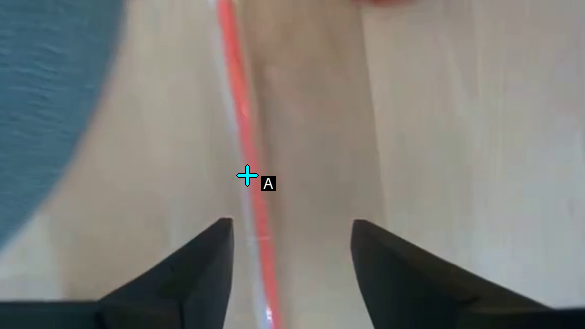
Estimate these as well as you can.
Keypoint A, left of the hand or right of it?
left
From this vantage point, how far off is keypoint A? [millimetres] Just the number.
170
